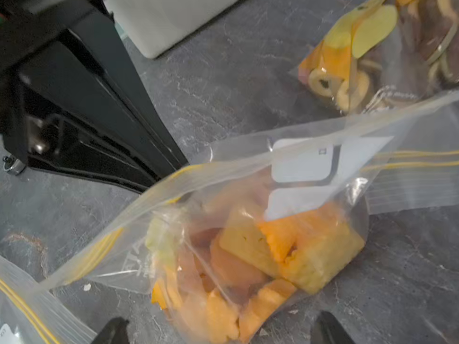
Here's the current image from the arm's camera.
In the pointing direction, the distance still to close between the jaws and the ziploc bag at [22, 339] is 2.6 in.
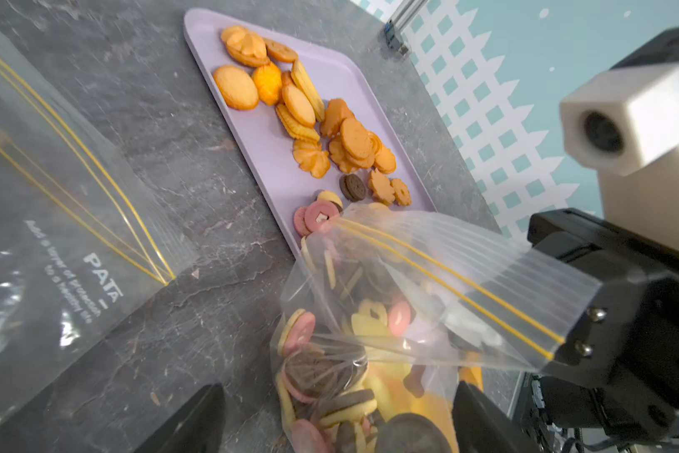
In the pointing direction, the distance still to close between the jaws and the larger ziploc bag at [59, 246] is 1.6 in.
